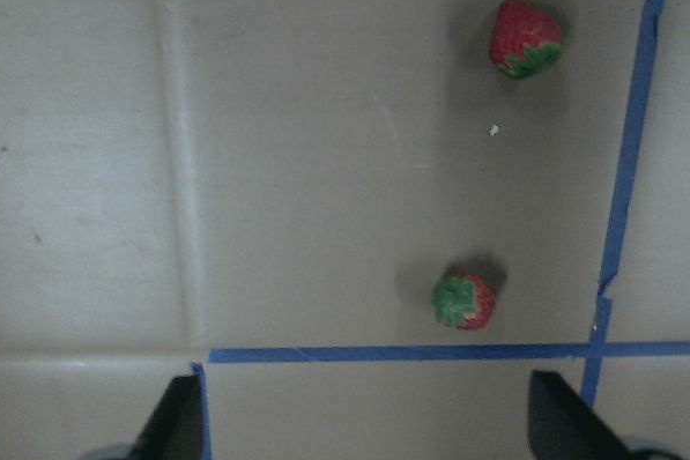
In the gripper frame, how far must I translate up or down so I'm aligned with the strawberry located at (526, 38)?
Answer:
118 millimeters up
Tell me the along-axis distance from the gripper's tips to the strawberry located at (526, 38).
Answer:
90 millimeters
